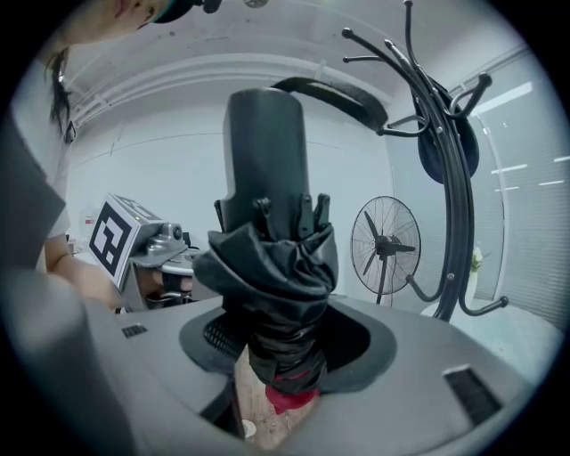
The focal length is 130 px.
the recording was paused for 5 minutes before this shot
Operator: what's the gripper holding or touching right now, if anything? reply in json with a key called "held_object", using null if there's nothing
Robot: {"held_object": "folded black umbrella"}
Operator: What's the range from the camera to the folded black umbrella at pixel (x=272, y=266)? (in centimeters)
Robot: It's about 6.4 centimeters away.
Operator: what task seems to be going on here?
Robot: someone seems to be using a gripper to hang something on a coat rack or take it off.
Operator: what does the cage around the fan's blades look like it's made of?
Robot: metal wire
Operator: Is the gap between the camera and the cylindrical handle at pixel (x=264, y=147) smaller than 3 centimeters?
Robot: Nope
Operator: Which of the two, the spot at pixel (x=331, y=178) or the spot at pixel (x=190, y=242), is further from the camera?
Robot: I'd go with the spot at pixel (x=331, y=178).
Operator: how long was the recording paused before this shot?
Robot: 5 minutes
